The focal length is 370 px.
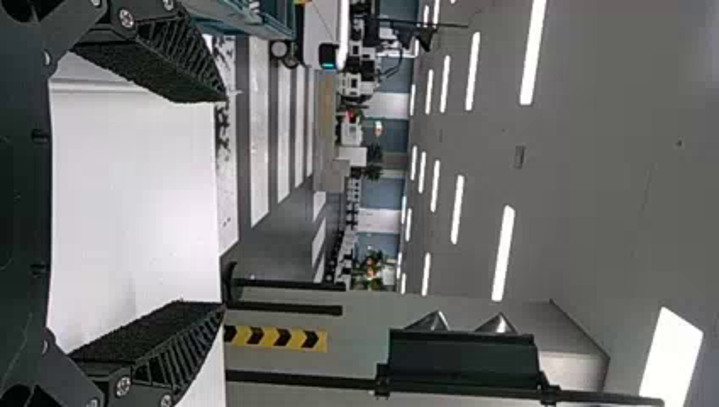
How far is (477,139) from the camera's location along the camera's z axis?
5763 mm

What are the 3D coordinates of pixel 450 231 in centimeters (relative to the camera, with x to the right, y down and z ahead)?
(172.4, 56.8, 700.9)

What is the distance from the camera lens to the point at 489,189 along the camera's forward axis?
5.063 meters

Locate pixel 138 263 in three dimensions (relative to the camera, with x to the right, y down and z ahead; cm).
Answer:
(-27.5, 7.7, 45.3)

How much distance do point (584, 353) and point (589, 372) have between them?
5.01 inches

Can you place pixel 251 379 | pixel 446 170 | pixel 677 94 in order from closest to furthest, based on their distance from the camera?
1. pixel 251 379
2. pixel 677 94
3. pixel 446 170

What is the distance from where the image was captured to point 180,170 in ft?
1.773

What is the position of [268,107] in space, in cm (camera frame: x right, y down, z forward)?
(-88.0, -91.3, 356.3)

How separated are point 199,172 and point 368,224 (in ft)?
36.825

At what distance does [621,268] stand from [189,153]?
2717mm

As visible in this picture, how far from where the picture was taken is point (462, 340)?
1775mm

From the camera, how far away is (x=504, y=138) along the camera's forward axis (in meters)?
4.607

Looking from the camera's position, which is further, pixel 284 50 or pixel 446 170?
pixel 446 170

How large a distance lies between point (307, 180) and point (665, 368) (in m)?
4.947

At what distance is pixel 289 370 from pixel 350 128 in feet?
25.220

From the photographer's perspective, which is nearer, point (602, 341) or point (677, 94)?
point (677, 94)

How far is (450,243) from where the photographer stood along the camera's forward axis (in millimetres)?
7024

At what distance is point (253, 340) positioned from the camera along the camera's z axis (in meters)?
2.495

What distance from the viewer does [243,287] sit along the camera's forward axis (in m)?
3.061

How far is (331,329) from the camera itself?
8.550ft

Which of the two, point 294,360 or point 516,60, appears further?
point 516,60

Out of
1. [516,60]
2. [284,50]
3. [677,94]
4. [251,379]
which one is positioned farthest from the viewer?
[516,60]

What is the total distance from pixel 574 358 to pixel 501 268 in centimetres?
200.1
